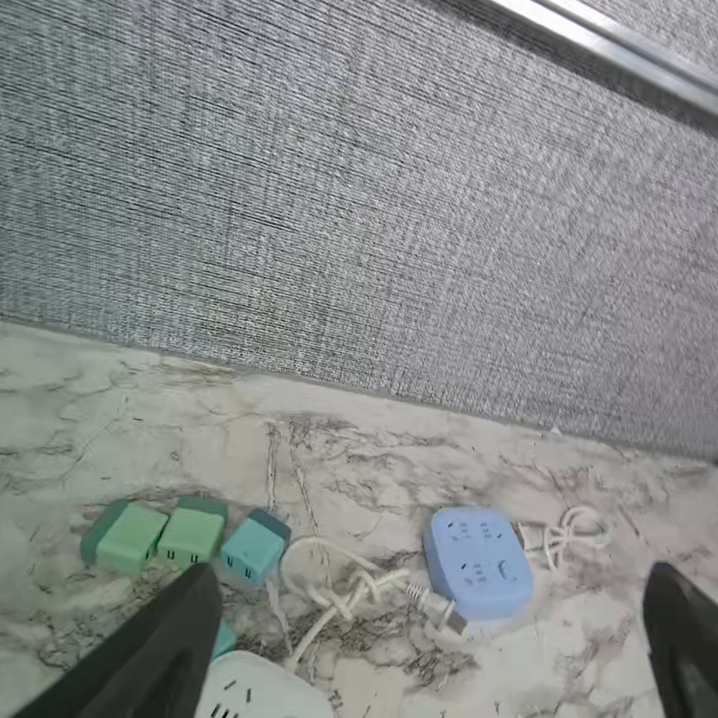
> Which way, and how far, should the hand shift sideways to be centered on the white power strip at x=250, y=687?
Left 111 mm.
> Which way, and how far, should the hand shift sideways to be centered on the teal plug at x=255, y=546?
Left 138 mm.
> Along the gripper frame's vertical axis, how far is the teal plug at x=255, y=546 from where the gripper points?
Down 219 mm.
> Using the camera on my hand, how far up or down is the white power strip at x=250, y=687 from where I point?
Down 226 mm.
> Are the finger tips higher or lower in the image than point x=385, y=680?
Higher.
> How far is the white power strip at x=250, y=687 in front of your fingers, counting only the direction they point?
91 mm.
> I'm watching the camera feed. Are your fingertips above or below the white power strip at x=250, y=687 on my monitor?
Above.
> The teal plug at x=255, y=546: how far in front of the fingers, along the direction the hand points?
184 mm.
